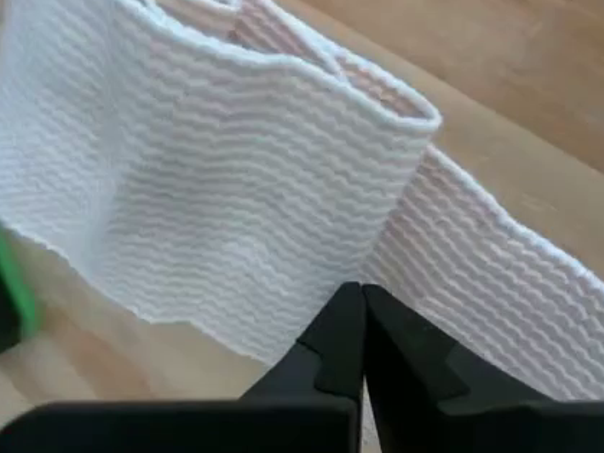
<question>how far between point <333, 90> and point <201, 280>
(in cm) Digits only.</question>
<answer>6.4</answer>
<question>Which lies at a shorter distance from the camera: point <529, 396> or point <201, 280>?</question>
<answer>point <529, 396></answer>
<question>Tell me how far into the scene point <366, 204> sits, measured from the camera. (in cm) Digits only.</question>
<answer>10.1</answer>
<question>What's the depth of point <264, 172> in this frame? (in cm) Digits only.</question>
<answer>11.1</answer>
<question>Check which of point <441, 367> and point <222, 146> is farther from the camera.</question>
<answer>point <222, 146></answer>
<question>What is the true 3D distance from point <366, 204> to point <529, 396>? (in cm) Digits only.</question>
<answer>5.2</answer>
